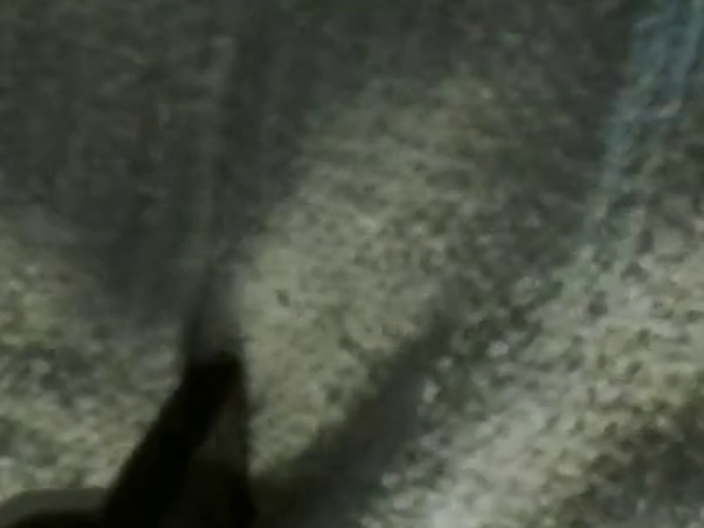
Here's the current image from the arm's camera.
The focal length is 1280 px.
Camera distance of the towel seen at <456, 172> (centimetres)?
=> Somewhere near 14.0 cm.
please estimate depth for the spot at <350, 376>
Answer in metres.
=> 0.146 m from the camera.
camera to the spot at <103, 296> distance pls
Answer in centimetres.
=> 14.5 cm or so.
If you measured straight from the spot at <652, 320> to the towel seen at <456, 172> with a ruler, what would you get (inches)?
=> That's roughly 1.1 in.
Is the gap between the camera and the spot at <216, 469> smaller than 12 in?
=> Yes
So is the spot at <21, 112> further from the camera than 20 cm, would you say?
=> No
